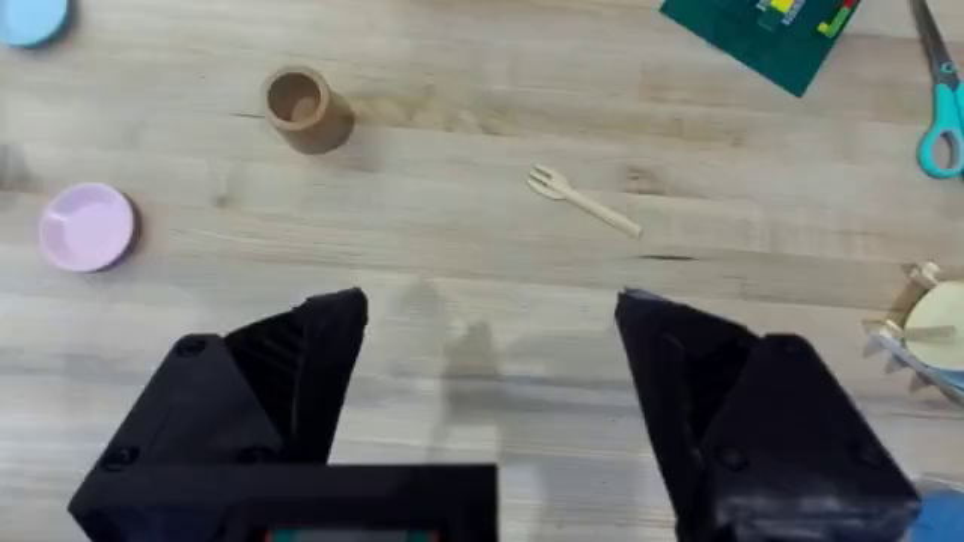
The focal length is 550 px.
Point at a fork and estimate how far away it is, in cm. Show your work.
Position in the image: (582, 202)
Edge pixels: (529, 172), (640, 228)
Apparent size = √((640 − 529)² + (228 − 172)²) = 124 px
Physical size ≈ 11.3 cm
Distance = focal length × physical size / apparent size = 550 × 11.3 / 124 = 50.1 cm
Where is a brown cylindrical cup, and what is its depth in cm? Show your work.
Position in the image: (306, 110)
Edge pixels: (282, 136), (329, 89)
Apparent size = √((329 − 282)² + (136 − 89)²) = 66 px
Physical size ≈ 5.5 cm
Distance = focal length × physical size / apparent size = 550 × 5.5 / 66 = 45.8 cm
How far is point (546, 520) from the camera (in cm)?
45.9
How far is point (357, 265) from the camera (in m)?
0.489
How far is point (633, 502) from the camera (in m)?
0.464
